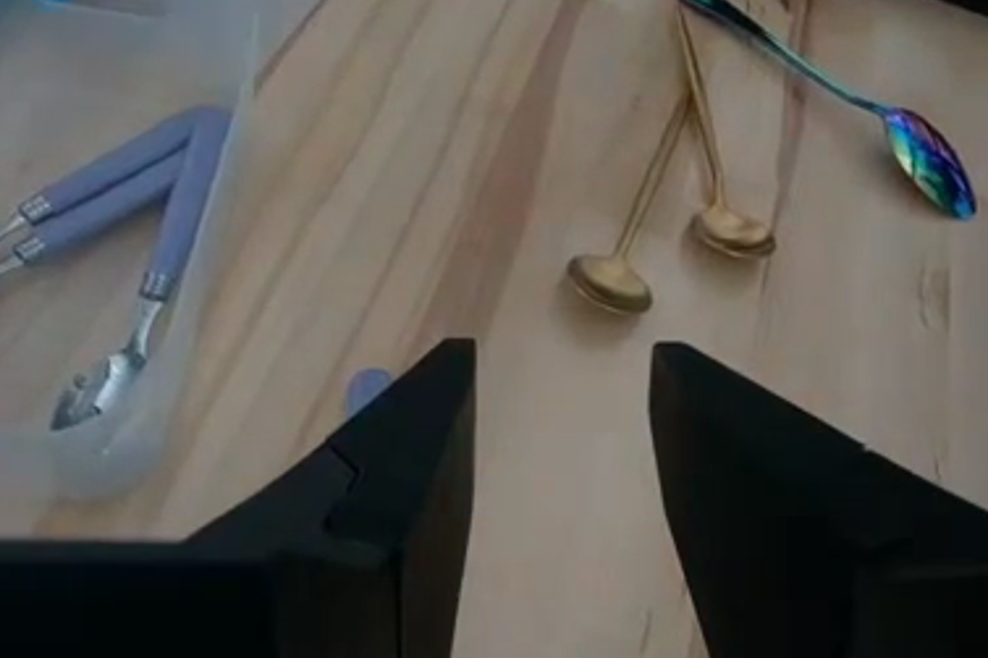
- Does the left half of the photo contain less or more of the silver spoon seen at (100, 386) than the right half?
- more
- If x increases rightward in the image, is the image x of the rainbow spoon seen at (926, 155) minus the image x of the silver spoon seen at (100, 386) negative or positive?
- positive
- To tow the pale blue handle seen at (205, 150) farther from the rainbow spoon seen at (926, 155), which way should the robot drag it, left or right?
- left
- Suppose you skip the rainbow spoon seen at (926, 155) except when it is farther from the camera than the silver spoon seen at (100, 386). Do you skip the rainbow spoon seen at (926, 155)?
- no
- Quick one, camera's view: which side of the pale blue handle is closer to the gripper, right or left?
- right
